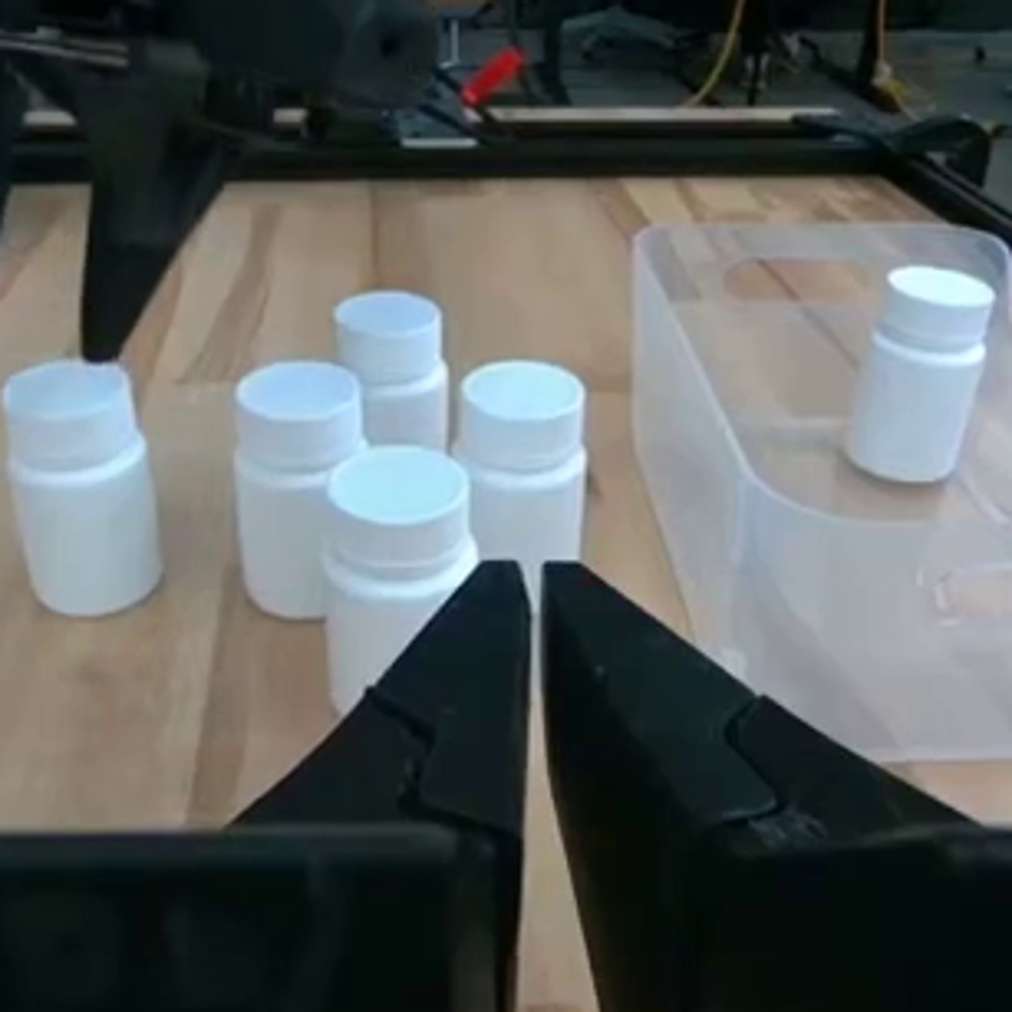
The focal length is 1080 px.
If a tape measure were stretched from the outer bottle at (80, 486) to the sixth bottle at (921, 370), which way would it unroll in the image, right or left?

Right.

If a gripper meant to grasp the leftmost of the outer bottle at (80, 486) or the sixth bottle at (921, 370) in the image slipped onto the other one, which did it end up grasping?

The sixth bottle.

